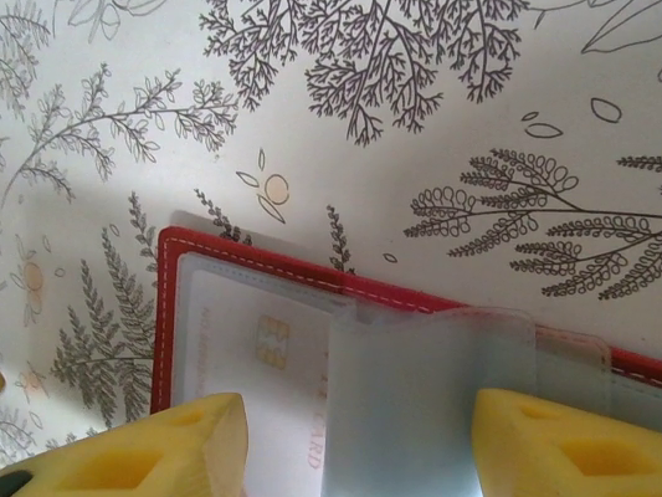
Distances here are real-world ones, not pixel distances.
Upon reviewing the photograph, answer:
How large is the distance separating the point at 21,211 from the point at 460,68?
174 millimetres

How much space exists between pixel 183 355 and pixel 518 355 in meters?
0.10

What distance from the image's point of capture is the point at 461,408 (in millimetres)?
93

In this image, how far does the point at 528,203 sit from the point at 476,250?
0.01m

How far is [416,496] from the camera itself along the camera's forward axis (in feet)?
0.32

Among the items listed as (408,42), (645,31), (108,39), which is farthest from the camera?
(108,39)

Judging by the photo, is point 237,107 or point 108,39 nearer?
point 237,107

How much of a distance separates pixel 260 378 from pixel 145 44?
97mm

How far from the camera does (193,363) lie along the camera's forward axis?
14.2cm

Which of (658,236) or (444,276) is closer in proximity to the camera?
(658,236)

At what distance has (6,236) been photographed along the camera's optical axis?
0.648 feet

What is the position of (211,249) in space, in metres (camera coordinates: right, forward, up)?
(-0.032, 0.132, 0.000)

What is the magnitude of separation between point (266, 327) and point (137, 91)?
7.9 centimetres

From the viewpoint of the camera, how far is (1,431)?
0.739ft

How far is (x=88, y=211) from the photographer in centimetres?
16.3

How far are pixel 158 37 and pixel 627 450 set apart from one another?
141 mm

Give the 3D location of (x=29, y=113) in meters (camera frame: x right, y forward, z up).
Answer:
(-0.108, 0.175, 0.048)

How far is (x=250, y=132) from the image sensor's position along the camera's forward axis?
12.0cm

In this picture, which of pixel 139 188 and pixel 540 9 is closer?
pixel 540 9

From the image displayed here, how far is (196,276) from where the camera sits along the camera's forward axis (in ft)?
0.45

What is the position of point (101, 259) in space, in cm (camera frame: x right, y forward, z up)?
(-7.6, 16.3, -0.3)

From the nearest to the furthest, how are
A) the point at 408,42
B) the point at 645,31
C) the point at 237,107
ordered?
the point at 645,31
the point at 408,42
the point at 237,107

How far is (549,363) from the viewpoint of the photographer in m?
0.09
